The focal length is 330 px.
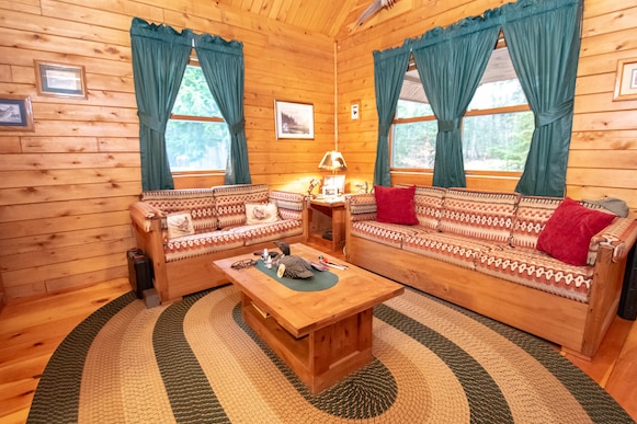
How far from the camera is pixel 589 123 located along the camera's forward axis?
94.1 inches

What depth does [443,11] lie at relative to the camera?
3.21m

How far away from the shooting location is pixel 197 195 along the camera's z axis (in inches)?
130

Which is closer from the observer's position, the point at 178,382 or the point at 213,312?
the point at 178,382

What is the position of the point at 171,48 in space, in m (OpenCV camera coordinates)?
(-1.40, -1.57, 3.20)

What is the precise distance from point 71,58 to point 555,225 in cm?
395

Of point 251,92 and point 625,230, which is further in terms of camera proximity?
point 251,92

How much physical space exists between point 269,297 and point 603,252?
1769 mm

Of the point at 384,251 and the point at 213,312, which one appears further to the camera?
the point at 384,251

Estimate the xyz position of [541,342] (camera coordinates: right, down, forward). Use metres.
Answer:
(1.37, 0.80, 1.99)

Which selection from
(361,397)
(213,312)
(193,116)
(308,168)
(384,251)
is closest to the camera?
(361,397)

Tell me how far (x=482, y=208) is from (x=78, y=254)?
3.56 metres

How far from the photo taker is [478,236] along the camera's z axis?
2.77 meters

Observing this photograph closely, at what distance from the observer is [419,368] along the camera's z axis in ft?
5.88

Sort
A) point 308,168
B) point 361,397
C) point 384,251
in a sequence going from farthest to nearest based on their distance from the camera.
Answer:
point 308,168, point 384,251, point 361,397

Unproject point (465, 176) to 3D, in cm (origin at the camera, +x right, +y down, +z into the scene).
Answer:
(146, -35, 322)

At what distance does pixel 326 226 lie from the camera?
4546 millimetres

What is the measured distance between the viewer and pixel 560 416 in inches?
56.8

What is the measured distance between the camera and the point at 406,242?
2747mm

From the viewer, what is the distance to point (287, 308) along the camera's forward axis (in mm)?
1582

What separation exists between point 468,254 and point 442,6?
252 centimetres

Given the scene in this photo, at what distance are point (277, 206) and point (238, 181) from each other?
0.54 m

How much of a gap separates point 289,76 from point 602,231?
3.49 m
